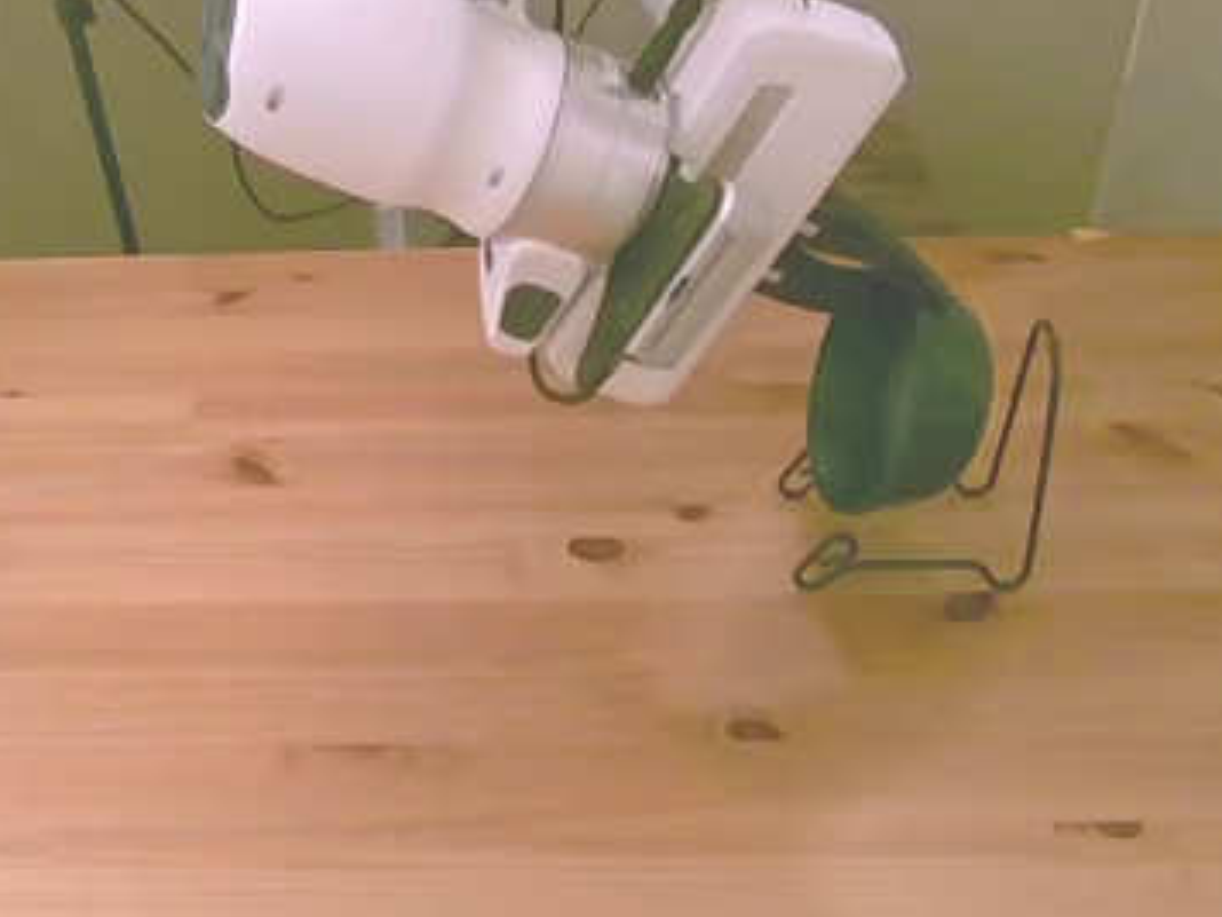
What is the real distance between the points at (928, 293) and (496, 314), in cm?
19.5
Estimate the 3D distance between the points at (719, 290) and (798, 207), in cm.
5.1
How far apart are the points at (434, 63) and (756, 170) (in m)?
0.141
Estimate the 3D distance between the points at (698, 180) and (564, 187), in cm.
6.6
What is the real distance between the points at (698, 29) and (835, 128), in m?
0.068
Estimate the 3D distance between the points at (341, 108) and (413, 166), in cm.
3.5
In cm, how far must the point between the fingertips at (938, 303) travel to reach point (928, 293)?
2.3
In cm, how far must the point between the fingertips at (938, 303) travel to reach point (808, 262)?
7.9
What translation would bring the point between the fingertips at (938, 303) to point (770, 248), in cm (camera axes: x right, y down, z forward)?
-8.7, -2.2, -5.2
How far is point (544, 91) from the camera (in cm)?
50.5
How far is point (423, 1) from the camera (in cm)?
49.3
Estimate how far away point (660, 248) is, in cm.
57.0
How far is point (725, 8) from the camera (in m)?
0.510
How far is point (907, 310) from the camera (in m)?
0.610
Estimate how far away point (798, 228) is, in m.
0.574
